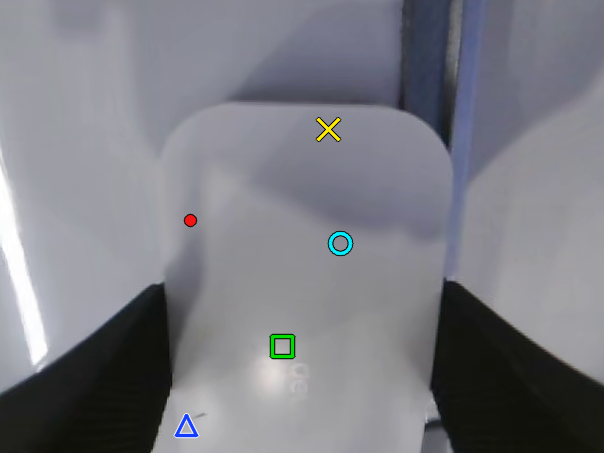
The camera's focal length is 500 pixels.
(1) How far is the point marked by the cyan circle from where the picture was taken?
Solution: Around 11 cm
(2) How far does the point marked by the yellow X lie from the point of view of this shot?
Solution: Around 10 cm
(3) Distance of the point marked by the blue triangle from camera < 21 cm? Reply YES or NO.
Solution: YES
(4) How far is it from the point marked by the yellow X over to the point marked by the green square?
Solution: Around 5 cm
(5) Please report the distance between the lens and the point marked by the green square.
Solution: Around 12 cm
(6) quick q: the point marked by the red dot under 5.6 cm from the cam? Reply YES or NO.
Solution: NO
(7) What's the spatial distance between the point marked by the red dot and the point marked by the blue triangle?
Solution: Around 5 cm
